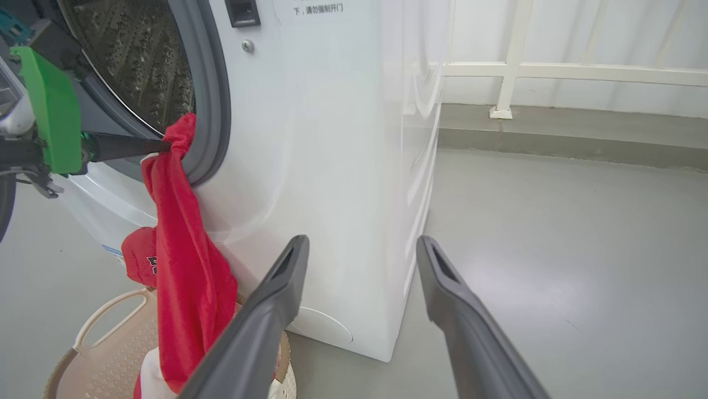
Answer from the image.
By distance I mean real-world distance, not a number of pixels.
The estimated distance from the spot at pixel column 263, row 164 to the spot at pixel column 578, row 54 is 1016 millimetres.
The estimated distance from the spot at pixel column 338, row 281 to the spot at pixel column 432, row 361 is 244 millimetres.
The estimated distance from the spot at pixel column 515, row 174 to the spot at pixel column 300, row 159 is 770 millimetres.
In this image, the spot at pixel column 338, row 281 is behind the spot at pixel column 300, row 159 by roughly 79 millimetres.
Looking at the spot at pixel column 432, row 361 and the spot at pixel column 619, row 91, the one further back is the spot at pixel column 619, row 91.
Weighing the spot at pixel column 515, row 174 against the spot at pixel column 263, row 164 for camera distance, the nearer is the spot at pixel column 263, row 164.
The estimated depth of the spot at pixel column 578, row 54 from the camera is 772 millimetres.
